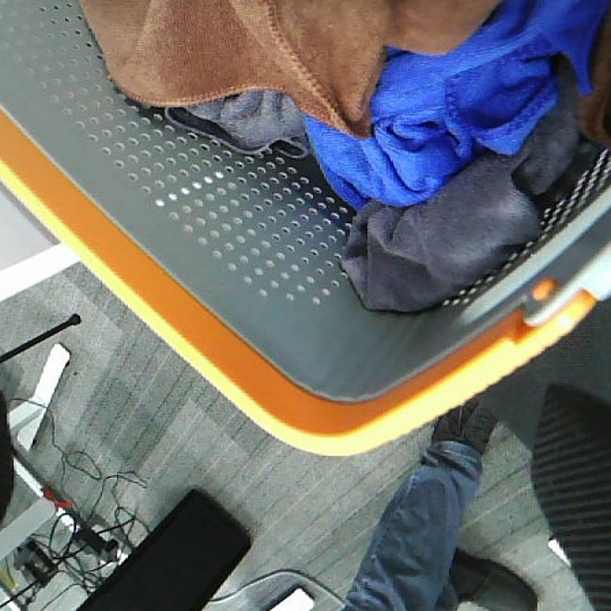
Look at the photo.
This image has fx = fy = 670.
State whether the gripper appears to the left or right of the grey cloth seen at column 441, row 240 in the photo. left
Would the fingertips move past the blue cloth seen at column 467, row 85 with the gripper advancing 10cm? True or false? false
Answer left or right: which side of the hand is the blue cloth seen at column 467, row 85 on in the photo? right
Down or up in the picture: which way must the blue cloth seen at column 467, row 85 go to end up at the grey cloth seen at column 441, row 240? down
